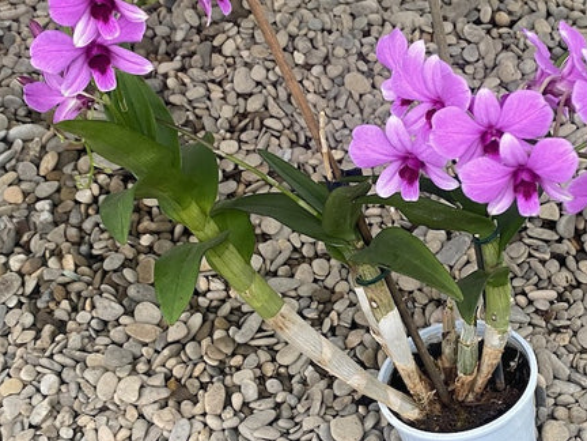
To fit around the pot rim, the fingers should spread 121 millimetres.
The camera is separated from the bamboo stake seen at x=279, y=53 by 965 millimetres.
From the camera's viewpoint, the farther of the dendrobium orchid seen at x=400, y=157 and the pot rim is the pot rim.
